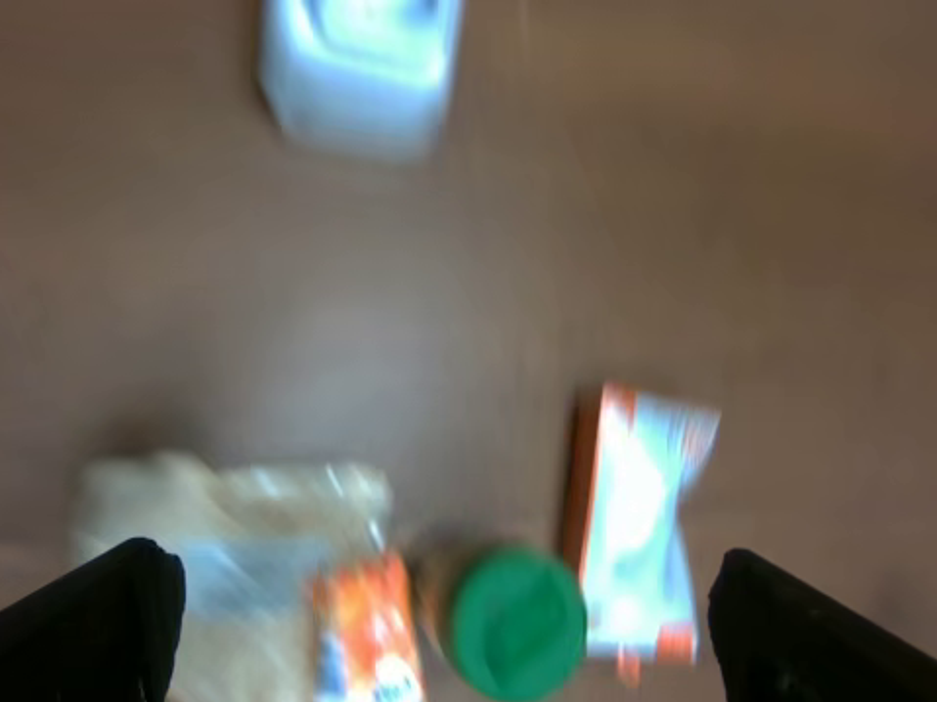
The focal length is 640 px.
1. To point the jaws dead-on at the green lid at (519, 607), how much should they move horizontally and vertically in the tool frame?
right 3.4 centimeters, down 14.8 centimeters
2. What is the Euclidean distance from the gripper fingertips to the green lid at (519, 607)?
19.9 centimeters
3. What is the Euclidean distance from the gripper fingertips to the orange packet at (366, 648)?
22.1 centimeters
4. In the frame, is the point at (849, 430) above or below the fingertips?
above
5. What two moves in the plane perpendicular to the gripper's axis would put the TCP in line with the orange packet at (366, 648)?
left 3.4 centimeters, down 17.6 centimeters
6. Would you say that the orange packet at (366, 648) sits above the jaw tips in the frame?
no
